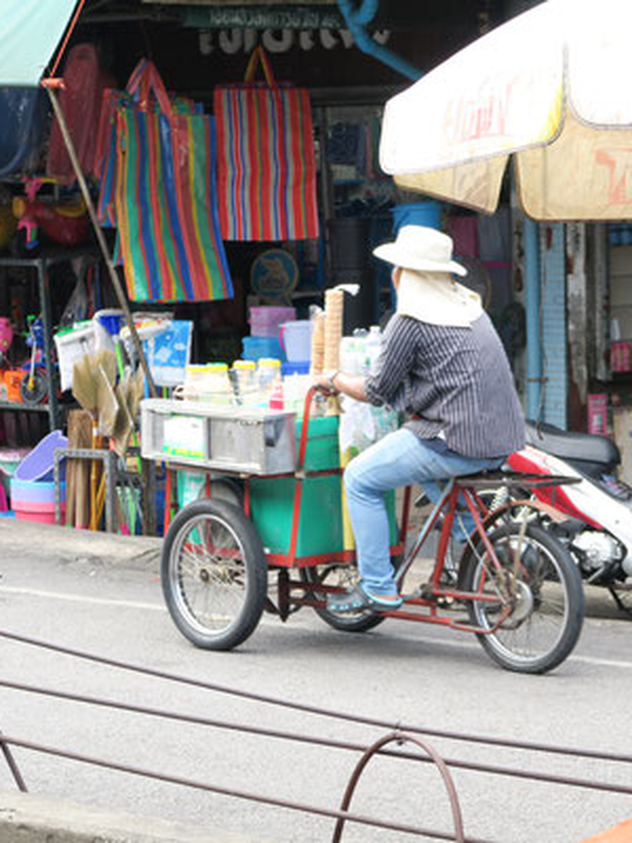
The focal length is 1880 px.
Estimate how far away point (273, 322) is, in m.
13.523
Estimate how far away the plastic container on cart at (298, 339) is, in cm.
1285.9
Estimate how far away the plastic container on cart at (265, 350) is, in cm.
1327.3
